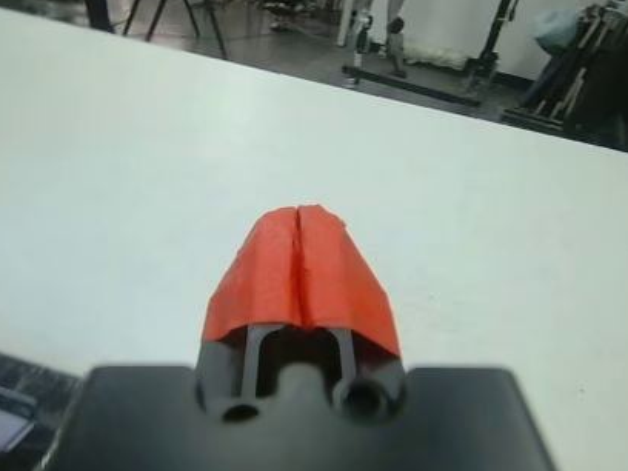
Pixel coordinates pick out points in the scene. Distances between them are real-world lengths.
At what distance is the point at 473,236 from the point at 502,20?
2909 mm

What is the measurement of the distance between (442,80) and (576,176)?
112.17 inches

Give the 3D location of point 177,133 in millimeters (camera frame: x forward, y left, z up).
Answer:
(473, 140, 105)

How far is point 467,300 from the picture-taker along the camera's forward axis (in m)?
0.325

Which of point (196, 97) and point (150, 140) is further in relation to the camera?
point (196, 97)

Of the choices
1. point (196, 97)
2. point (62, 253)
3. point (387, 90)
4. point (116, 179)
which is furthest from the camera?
point (387, 90)

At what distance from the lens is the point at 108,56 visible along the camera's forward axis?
2.072 feet

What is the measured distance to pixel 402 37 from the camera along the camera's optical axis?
3.230 meters

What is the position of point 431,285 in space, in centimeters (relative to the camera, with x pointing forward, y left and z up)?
(33.3, -8.5, -3.6)

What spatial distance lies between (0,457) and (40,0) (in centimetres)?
378.8

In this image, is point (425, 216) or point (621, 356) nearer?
point (621, 356)

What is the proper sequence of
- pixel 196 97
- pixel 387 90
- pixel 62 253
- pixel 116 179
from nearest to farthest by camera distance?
1. pixel 62 253
2. pixel 116 179
3. pixel 196 97
4. pixel 387 90

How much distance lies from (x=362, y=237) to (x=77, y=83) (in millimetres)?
405

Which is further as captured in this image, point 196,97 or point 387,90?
point 387,90

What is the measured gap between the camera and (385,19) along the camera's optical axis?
329.1cm

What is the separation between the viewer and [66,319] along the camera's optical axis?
0.257 metres

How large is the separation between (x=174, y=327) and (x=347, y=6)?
4021 millimetres

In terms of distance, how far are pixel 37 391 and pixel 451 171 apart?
42.4 cm

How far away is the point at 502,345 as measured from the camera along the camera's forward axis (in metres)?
0.294

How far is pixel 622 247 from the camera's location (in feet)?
1.369

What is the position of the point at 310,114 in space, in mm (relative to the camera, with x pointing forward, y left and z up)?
(566, 5, 146)

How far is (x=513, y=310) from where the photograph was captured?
0.325m

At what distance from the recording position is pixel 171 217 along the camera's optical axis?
0.353 meters
